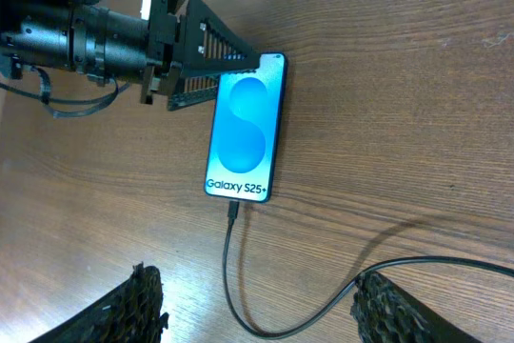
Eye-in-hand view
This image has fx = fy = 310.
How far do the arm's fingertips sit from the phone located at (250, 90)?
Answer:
Around 27 centimeters.
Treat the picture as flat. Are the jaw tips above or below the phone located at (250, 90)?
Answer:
Below.
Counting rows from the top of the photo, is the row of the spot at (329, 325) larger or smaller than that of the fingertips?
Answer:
Larger.
